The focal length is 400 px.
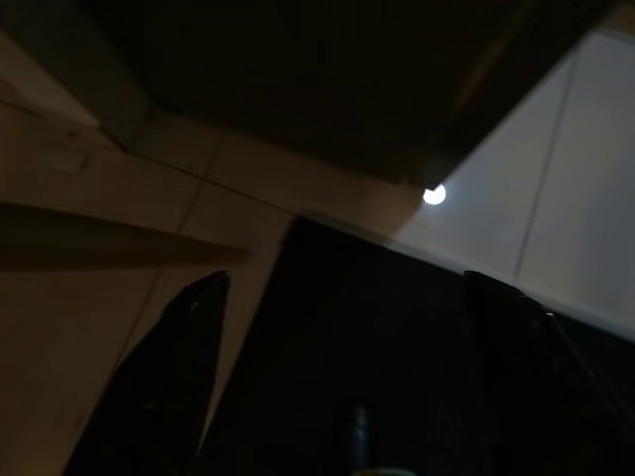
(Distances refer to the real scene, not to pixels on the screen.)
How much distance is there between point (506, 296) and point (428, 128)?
44.4 centimetres

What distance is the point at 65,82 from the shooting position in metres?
0.531

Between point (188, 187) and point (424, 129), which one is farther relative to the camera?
point (188, 187)

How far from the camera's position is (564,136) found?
0.758 m

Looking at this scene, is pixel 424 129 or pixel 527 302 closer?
pixel 527 302

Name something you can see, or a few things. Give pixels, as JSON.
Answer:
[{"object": "dark mat", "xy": [378, 336]}]

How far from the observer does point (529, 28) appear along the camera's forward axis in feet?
1.040

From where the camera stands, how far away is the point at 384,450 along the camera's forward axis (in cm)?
60.6

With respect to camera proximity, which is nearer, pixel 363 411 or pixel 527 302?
pixel 527 302

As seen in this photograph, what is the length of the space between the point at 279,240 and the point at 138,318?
0.274m

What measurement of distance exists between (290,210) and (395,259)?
0.682ft

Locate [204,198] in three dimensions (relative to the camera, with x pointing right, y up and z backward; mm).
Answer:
(-212, 76, -734)

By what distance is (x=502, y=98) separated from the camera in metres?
0.403

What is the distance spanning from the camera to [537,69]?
35.4cm

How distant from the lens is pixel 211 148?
2.502ft

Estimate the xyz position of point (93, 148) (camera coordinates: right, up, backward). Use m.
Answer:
(-0.439, 0.178, -0.763)

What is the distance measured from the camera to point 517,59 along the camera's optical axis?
1.149 ft

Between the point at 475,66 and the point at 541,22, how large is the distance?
0.232 ft
